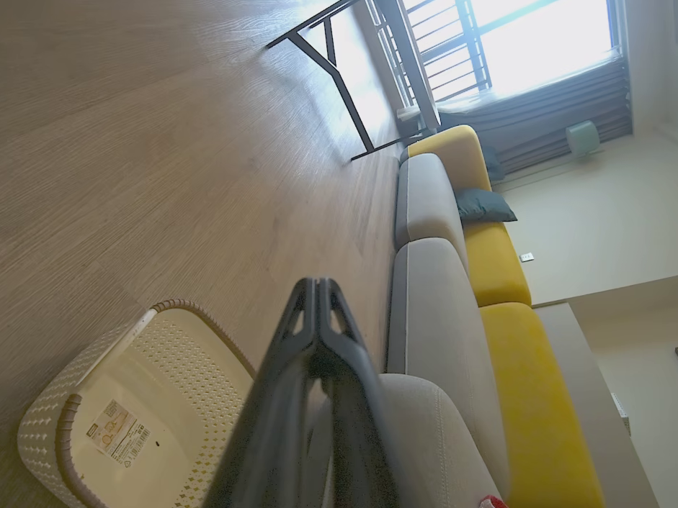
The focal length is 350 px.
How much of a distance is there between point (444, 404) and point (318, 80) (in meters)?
1.502

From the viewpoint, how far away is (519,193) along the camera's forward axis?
10.850ft

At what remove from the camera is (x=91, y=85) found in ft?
1.884

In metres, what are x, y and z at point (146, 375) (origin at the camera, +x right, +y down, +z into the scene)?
(-0.283, 0.178, 0.508)

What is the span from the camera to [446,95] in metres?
3.477

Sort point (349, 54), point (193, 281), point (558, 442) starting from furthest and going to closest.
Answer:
1. point (349, 54)
2. point (558, 442)
3. point (193, 281)

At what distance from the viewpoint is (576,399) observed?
1773mm

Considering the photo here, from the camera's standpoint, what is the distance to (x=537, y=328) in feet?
6.139

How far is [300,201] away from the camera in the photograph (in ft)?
3.783

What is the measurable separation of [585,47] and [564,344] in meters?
2.657

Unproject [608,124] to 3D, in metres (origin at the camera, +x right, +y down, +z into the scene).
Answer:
(2.441, -1.182, 3.170)

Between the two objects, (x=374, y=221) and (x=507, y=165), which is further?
(x=507, y=165)

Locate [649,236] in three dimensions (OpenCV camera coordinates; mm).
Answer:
(2055, -117, 2336)

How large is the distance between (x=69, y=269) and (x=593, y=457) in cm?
202.5

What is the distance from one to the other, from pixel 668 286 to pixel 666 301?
0.433ft

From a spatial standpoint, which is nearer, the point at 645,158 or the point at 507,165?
the point at 645,158

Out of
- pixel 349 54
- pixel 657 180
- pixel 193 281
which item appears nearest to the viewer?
pixel 193 281

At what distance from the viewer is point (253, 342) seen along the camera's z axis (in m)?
0.768

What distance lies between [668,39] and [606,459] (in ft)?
10.211

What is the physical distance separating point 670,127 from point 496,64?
5.168 ft

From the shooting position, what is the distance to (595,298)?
222.8 centimetres

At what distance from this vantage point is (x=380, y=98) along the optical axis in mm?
2941

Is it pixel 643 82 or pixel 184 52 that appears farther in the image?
pixel 643 82
